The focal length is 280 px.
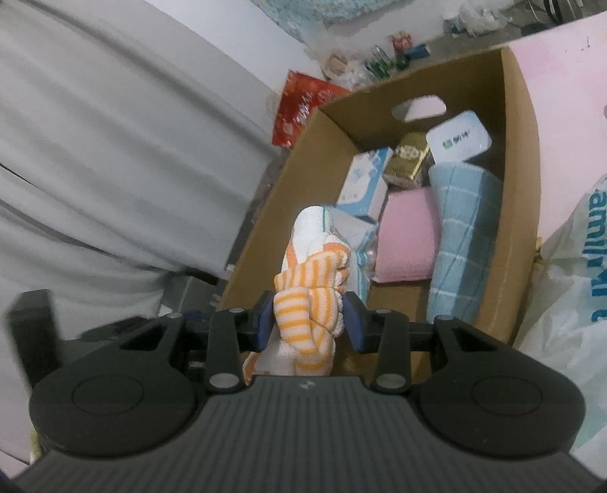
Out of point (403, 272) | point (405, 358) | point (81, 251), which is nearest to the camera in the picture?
point (405, 358)

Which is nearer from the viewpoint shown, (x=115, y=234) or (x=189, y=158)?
(x=115, y=234)

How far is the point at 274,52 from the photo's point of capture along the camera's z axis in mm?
1474

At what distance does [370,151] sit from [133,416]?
45.3cm

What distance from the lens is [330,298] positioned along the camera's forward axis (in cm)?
12.5

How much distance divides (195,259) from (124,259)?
14.26 inches

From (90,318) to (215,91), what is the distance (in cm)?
139.6

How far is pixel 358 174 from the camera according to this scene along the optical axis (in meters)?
0.42

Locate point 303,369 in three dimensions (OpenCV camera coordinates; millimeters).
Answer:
(-1, 62, 115)

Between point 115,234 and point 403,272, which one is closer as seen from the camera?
point 403,272

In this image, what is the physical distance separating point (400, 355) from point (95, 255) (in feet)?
4.61

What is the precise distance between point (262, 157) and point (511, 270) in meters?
1.66

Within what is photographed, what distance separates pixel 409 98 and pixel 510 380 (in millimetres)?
346

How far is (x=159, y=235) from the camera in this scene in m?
1.18

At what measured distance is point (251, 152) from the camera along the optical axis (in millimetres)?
1644

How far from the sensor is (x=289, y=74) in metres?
1.33

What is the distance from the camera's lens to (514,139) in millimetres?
156

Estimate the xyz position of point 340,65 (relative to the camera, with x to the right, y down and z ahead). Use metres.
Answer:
(0.231, -1.086, 1.644)

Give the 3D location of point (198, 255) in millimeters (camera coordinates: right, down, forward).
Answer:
(-519, 129, 1291)

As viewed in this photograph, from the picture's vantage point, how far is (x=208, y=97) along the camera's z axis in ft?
4.77

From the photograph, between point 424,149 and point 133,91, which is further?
point 133,91

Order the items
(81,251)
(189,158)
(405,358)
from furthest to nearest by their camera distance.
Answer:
(189,158), (81,251), (405,358)

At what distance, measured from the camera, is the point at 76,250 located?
972mm
